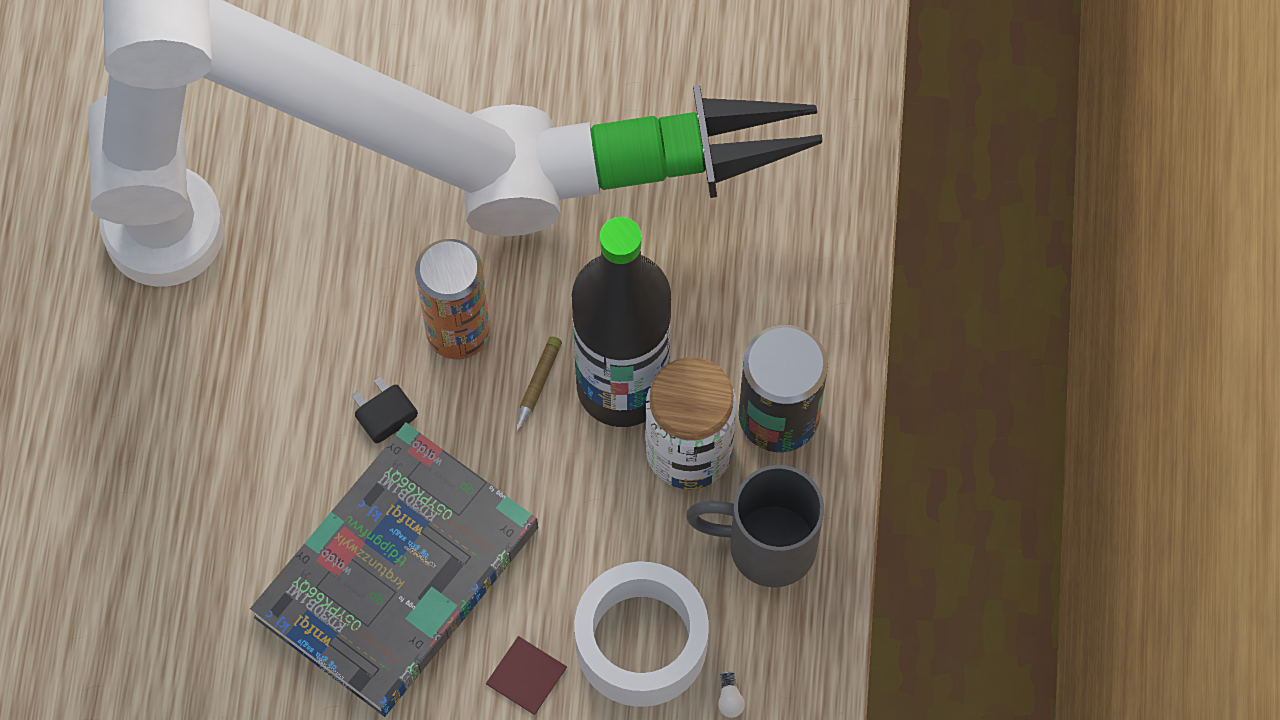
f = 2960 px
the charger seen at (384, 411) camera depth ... 2.40 m.
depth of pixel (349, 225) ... 2.48 m.
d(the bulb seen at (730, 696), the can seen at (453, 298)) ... 0.38 m.
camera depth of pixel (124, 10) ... 2.09 m.
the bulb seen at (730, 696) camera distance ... 2.32 m.
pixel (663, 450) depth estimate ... 2.33 m.
